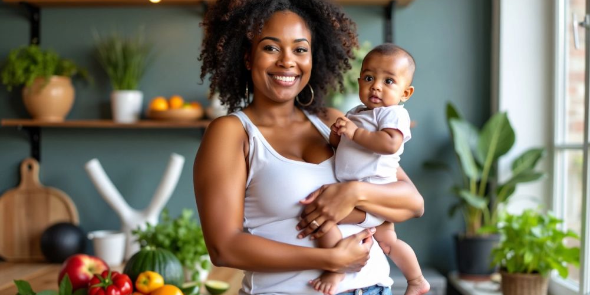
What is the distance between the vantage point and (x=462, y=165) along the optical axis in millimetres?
3006

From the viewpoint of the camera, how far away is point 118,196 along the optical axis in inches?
126

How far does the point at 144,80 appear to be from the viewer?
3.40 m

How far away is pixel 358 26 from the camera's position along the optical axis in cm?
330

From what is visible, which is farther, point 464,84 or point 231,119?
point 464,84

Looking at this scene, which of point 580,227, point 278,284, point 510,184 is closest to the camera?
point 278,284

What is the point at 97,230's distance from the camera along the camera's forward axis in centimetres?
345

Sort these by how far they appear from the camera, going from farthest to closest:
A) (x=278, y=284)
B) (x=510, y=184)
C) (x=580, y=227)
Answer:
(x=510, y=184), (x=580, y=227), (x=278, y=284)

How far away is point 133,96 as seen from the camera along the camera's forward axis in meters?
3.25

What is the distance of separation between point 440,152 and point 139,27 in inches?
71.7

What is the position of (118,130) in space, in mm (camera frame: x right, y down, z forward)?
(-1012, -98, 3439)

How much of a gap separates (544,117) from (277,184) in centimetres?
218

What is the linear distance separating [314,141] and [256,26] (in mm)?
320

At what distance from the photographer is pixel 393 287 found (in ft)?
9.47

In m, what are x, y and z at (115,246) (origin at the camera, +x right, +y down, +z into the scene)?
(-0.92, 0.51, 3.07)

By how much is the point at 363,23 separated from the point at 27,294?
7.24 ft

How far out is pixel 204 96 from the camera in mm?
3382

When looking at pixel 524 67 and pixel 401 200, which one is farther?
pixel 524 67

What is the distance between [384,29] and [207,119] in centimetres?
109

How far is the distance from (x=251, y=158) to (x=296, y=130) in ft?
0.60

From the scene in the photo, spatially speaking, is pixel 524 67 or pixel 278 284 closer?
pixel 278 284

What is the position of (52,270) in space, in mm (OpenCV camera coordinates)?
(-1228, 624, 3046)

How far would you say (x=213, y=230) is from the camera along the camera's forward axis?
1321 millimetres
